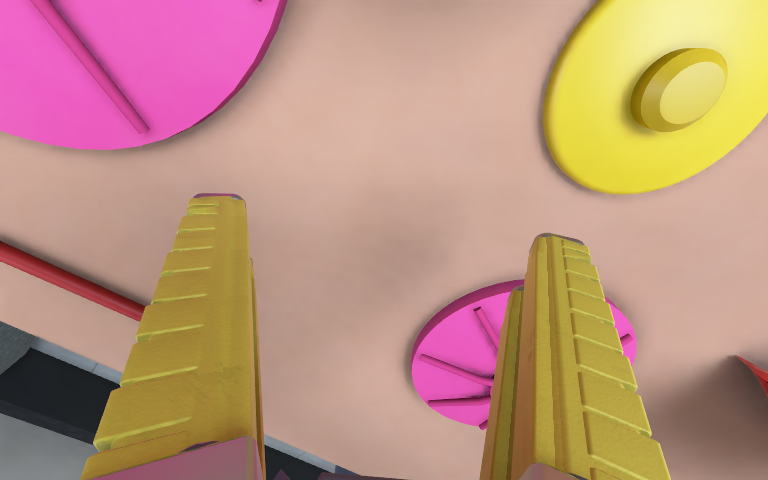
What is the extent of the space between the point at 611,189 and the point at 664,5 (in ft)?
0.284

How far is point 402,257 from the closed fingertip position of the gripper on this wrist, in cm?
7.6

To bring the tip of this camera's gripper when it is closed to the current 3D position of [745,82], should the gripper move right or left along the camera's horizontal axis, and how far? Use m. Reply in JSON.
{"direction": "right", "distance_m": 0.173}

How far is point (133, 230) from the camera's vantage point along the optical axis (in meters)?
0.216

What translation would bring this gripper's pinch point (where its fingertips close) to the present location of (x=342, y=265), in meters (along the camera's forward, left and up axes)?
(0.080, 0.032, -0.012)

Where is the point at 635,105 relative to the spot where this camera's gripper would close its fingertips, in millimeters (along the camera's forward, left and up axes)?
(9, -122, 73)

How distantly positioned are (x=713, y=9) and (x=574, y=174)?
3.31 inches

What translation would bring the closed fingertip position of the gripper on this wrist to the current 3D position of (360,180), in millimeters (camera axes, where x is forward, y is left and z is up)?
(46, 16, 43)

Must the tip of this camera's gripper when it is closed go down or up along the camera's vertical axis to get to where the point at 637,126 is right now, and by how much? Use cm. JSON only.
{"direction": "up", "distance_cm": 6.6}

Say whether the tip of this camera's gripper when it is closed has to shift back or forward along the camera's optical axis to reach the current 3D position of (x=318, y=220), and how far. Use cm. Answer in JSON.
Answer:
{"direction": "forward", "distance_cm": 6.2}

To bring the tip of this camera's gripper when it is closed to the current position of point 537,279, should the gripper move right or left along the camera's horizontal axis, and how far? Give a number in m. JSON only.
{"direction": "right", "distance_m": 0.050}

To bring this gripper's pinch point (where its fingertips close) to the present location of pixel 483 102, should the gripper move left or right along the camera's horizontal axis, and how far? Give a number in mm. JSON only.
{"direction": "right", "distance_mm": 51}

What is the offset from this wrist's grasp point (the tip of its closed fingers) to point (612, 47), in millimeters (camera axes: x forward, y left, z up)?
(0, -104, 96)

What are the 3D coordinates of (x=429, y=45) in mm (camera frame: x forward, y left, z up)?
(155, -22, 95)

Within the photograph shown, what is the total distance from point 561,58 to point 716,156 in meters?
0.105

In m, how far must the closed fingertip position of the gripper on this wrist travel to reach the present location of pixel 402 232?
0.067

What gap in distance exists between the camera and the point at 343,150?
7.23 inches

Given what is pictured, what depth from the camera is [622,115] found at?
0.532ft

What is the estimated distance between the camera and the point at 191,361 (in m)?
0.064

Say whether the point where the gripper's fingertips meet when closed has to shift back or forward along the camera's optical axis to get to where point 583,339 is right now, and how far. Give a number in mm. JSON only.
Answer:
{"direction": "back", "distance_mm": 63}
